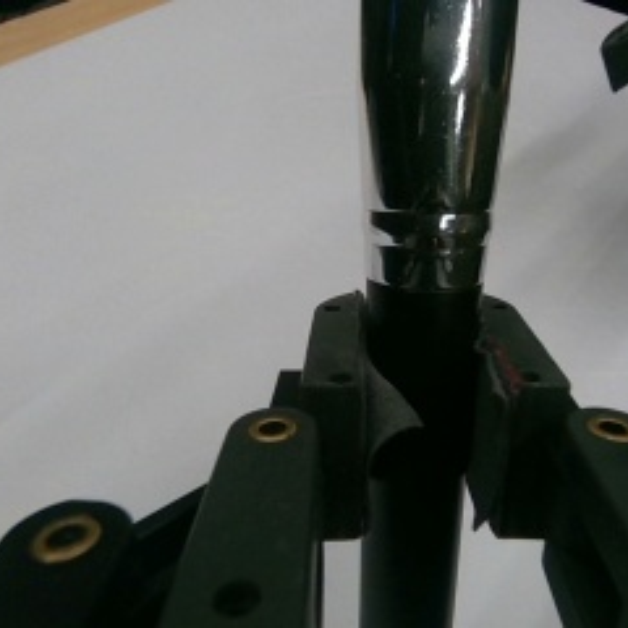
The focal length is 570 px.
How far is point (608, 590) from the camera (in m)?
0.062
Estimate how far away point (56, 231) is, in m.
0.263
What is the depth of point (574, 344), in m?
0.239
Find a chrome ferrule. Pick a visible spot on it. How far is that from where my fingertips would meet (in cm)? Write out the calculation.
Where the fingertips would meet: at (405, 346), depth ≈ 11.2 cm
Chrome ferrule: at (435, 43), depth ≈ 7.0 cm
Forward = object depth - fingertip depth = 7.0 - 11.2 = -4.2 cm
Right of the fingertips ≈ 0.0 cm
Down from the fingertips ≈ -4.0 cm
Distance = √(forward² + right² + down²) = √((-4.2)² + 0.0² + (-4.0)²) = 5.8 cm
